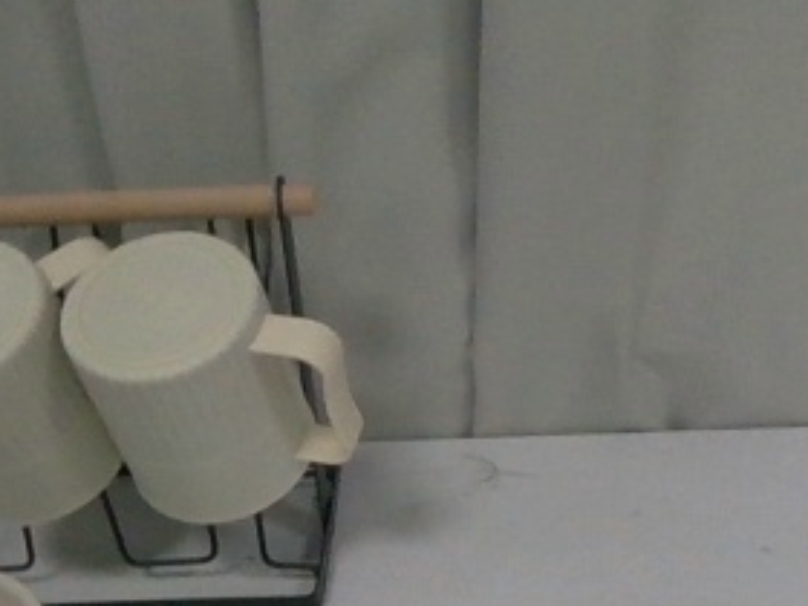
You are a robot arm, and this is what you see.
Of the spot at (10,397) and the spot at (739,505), the spot at (10,397) is higher.
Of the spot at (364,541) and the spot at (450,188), the spot at (450,188) is higher.
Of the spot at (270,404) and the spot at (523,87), the spot at (270,404) is lower.
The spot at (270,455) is 8.7cm above the table.
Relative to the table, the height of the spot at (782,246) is 11.7cm.
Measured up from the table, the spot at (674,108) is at 18.8cm.
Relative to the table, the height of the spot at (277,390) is 11.8cm.
